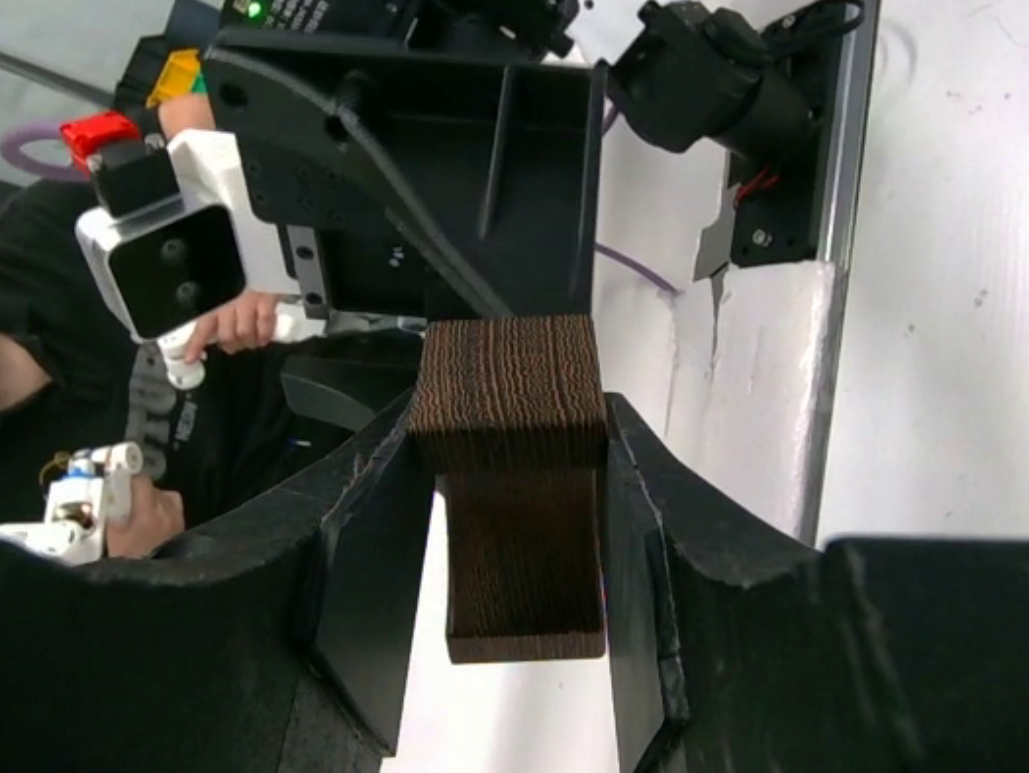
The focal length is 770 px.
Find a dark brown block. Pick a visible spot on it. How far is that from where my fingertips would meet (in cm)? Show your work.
Where the fingertips would meet: at (517, 404), depth ≈ 14.9 cm
Dark brown block: at (510, 420), depth ≈ 11.8 cm
Forward = object depth − fingertip depth = 11.8 − 14.9 = -3.1 cm
Right of the fingertips ≈ 0.0 cm
Down from the fingertips ≈ -0.1 cm
Distance = √(forward² + right² + down²) = √((-3.1)² + 0.0² + (-0.1)²) = 3.1 cm
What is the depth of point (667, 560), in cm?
7.1
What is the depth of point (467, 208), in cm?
17.4
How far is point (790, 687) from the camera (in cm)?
4.0
